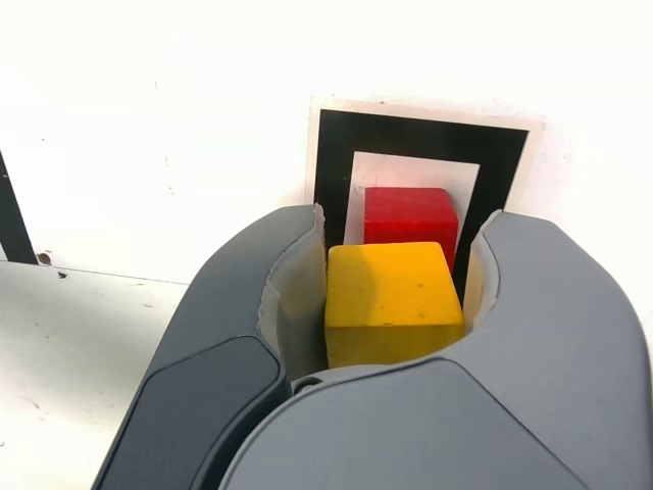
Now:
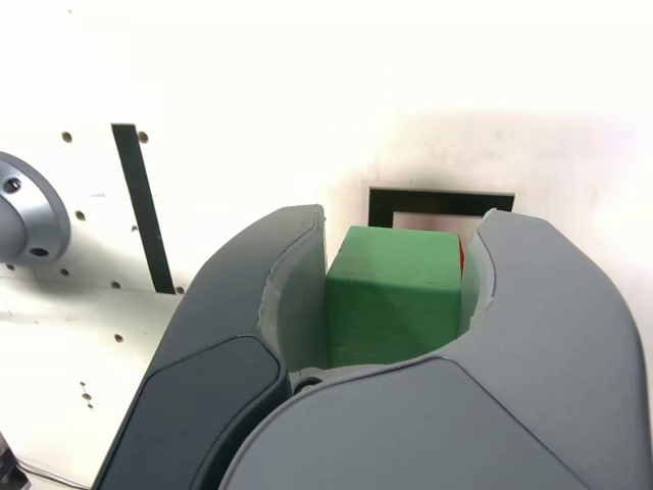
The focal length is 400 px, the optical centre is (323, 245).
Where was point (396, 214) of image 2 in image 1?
[358, 155]
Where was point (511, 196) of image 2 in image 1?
[524, 131]
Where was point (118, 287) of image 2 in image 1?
out of view
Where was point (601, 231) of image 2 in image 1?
[639, 191]
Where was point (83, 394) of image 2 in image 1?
out of view
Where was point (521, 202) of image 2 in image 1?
[538, 140]
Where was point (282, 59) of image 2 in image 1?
out of view
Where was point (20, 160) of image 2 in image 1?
out of view
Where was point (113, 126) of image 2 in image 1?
out of view
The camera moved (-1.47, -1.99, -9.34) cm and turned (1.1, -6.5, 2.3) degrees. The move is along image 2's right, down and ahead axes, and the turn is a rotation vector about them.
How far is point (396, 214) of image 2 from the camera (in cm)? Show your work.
Match in image 1: (358, 155)
Lens distortion: small
With the camera's turn undone = (358, 155) rotated by (-1.1, 6.5, -2.3) degrees = (401, 159)
Shift in y = 159 - 214 = -55 px
Pixels from centre = 159 - 245 = -86 px
Depth = (focal length × move down - pixels from centre × move ahead) / shift = (400 × (-1.99) - (-86) × (-9.34)) / (-55) = (-796 - 803.24) / (-55) = -1599.24 / (-55) = 29.1 cm
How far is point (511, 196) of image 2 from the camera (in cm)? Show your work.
Match in image 1: (524, 131)
Lens distortion: small
With the camera's turn undone = (524, 131) rotated by (-1.1, 6.5, -2.3) degrees = (578, 123)
Shift in y = 123 - 196 = -73 px
Pixels from centre = 123 - 245 = -122 px
Depth = (focal length × move down - pixels from centre × move ahead) / shift = (400 × (-1.99) - (-122) × (-9.34)) / (-73) = (-796 - 1139.48) / (-73) = -1935.48 / (-73) = 26.5 cm
